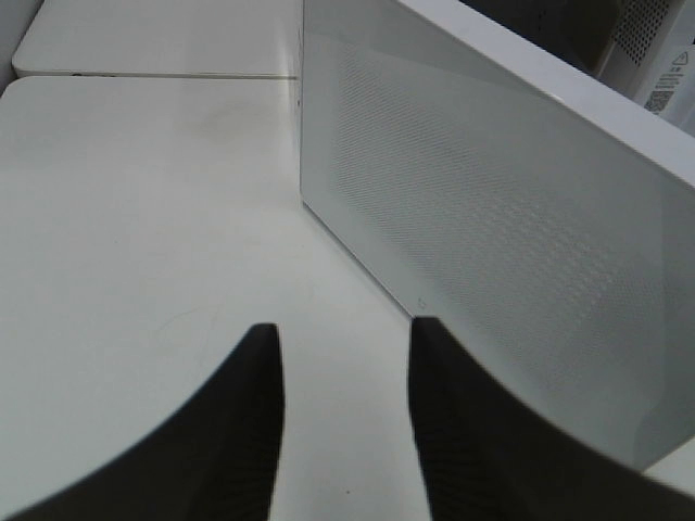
excess range of the spot at pixel (116, 73) relative to the spot at pixel (584, 484): 0.638 metres
the spot at pixel (591, 380) distance from viewpoint: 0.316 metres
the spot at pixel (76, 416) camera distance: 0.398 metres
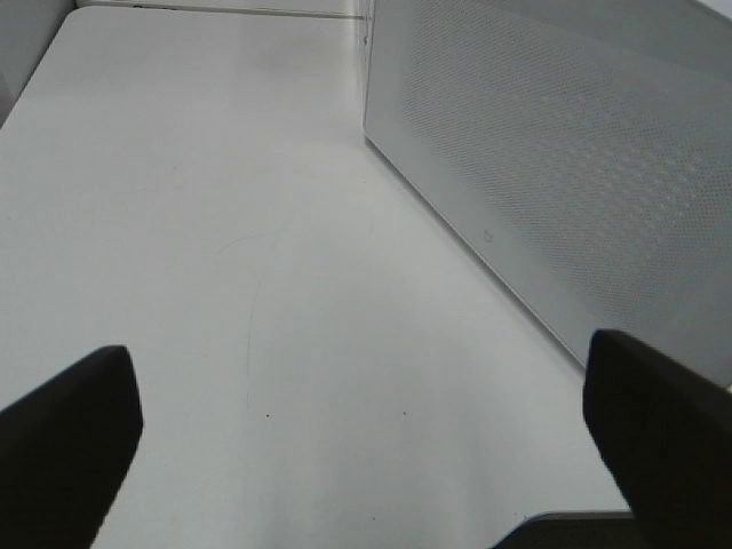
excess range of the spot at pixel (199, 237) relative to the spot at pixel (644, 277): 0.147 metres
the spot at pixel (412, 335) distance from viewpoint: 0.419 metres
the spot at pixel (270, 172) camera distance: 0.525 metres
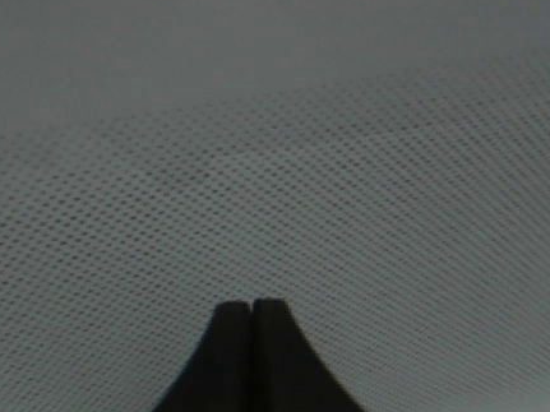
the spot at pixel (185, 334) distance from viewpoint: 0.203 metres
the spot at pixel (340, 235) camera distance: 0.205 metres
